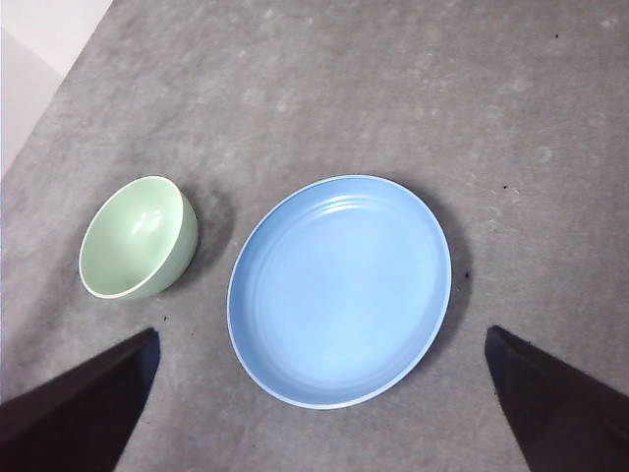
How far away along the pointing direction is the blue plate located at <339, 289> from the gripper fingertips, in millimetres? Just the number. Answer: 232
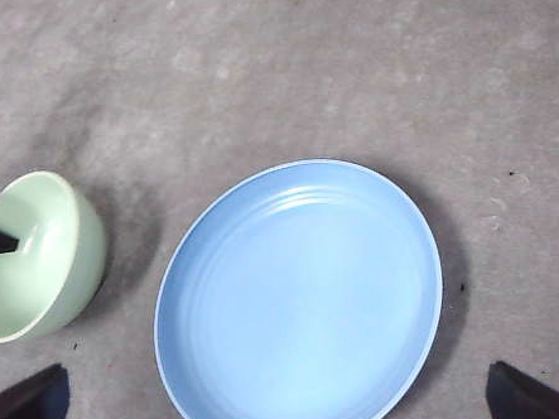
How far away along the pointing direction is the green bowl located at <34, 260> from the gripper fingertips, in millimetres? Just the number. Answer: 359
